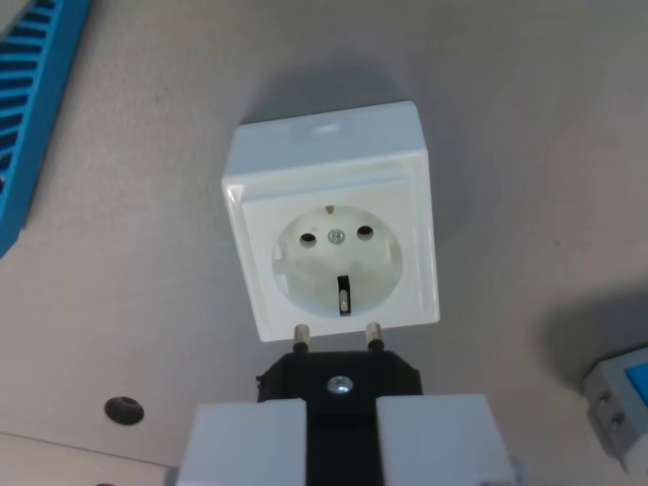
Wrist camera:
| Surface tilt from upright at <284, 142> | 1° |
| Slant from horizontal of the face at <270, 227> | 2° |
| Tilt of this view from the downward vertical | 29° |
